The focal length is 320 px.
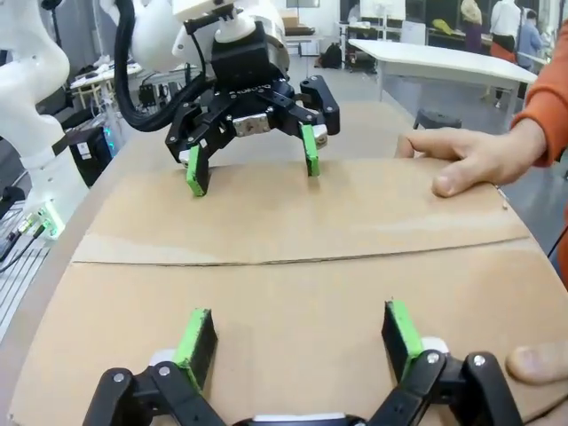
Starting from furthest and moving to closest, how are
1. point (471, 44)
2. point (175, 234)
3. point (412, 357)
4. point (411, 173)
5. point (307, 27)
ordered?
point (471, 44), point (307, 27), point (411, 173), point (175, 234), point (412, 357)

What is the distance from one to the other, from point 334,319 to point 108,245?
0.15 metres

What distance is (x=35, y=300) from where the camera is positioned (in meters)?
0.29

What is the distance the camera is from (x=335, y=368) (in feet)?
0.42

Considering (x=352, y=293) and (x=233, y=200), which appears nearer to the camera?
(x=352, y=293)

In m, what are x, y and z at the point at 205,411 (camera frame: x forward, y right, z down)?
(0.080, -0.023, 0.055)

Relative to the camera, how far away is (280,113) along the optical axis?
261mm

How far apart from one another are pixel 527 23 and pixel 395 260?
14.537 ft

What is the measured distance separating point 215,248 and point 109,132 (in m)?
2.06

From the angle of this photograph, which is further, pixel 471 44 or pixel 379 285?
pixel 471 44

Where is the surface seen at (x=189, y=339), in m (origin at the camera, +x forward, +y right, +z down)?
(0.113, -0.036, 0.045)

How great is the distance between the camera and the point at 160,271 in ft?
0.59

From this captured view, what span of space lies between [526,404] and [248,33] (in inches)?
12.45

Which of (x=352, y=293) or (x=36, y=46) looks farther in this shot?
(x=36, y=46)

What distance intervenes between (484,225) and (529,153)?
0.12 m

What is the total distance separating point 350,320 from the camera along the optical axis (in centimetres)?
14.7

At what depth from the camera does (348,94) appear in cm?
303.3

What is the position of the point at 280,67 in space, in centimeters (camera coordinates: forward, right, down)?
(27.6, -0.4, -14.2)

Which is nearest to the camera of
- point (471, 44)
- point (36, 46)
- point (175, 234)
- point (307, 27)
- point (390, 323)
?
point (390, 323)

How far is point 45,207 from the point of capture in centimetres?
53.8

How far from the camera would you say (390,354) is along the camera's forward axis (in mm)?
125

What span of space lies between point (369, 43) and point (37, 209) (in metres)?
1.61

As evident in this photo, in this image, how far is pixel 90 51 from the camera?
9.550 feet
